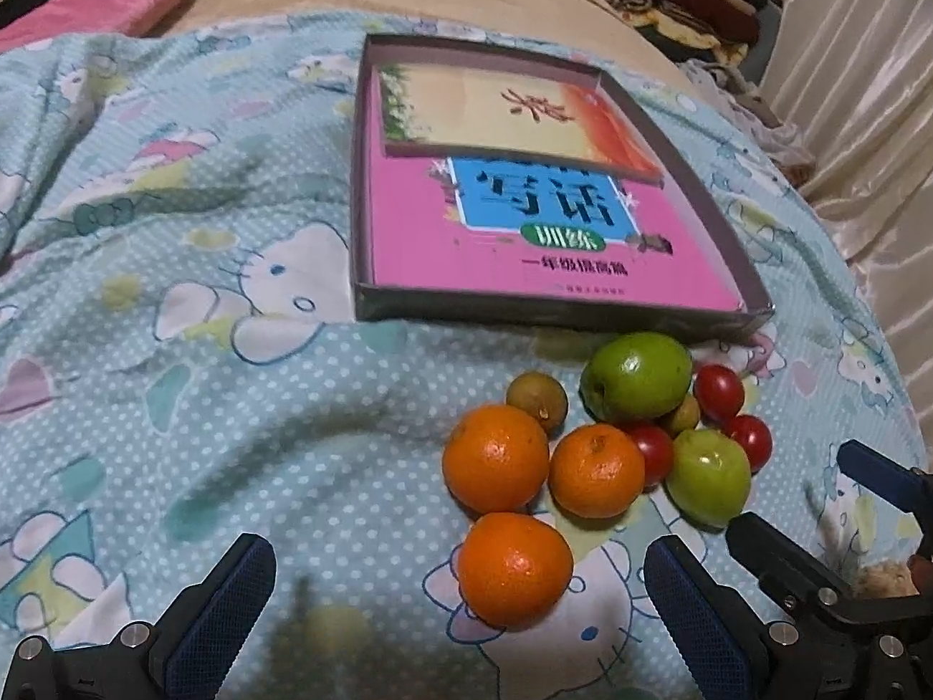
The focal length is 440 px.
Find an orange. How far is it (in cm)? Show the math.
Pixel: (494, 459)
Edge pixels: (441, 463), (548, 453)
Apparent span = √((548 − 441)² + (463 − 453)²) = 107 px
True span ≈ 3.8 cm
Distance = focal length × true span / apparent span = 440 × 3.8 / 107 = 15.6 cm
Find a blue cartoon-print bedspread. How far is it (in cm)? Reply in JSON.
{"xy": [136, 369], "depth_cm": 14.7}
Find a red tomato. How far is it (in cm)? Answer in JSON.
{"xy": [745, 430], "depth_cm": 19.4}
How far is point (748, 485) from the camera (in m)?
0.177
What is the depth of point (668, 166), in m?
0.272
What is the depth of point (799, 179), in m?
0.984
